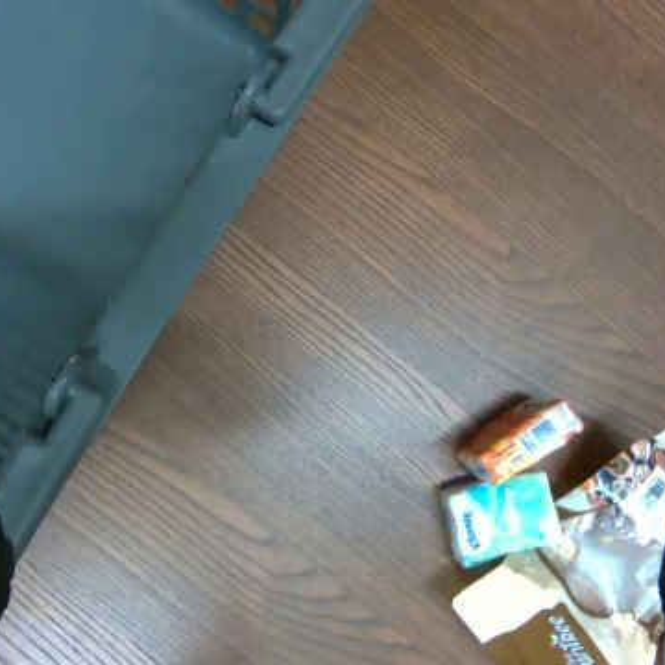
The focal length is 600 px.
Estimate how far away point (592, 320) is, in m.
0.469
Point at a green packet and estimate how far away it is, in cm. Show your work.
Location: (501, 516)
Opposite edges: (450, 529), (552, 503)
Size in the image = √((552 − 450)² + (529 − 503)²) = 105 px
Physical size ≈ 7.6 cm
Distance from the camera = focal length × physical size / size in the image = 600 × 7.6 / 105 = 43.4 cm
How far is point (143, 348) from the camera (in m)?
0.171
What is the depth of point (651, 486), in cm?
41.3
